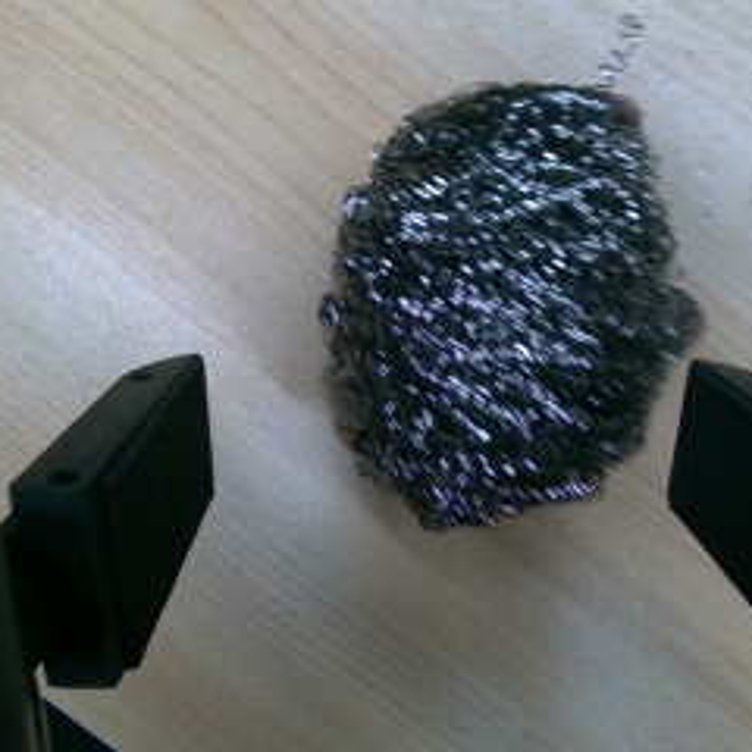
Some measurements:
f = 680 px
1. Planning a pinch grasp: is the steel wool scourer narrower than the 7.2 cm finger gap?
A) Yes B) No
A
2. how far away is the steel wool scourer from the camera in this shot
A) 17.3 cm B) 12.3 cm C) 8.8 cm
C
